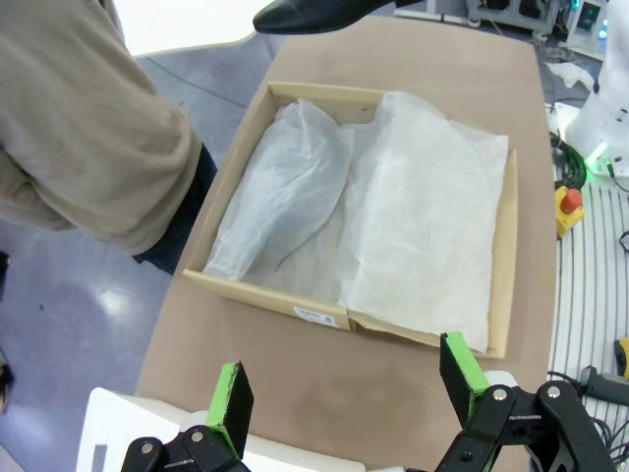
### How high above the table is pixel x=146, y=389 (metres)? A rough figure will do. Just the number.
0.00

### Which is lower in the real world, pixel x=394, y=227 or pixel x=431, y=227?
pixel x=431, y=227

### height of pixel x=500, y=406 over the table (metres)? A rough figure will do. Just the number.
0.40

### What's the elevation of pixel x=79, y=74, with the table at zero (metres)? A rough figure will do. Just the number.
0.27

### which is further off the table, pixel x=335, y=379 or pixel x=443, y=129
pixel x=443, y=129

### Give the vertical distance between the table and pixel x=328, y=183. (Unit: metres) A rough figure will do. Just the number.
0.04

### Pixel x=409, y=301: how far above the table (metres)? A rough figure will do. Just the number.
0.09

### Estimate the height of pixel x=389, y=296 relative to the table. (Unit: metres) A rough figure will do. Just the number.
0.10

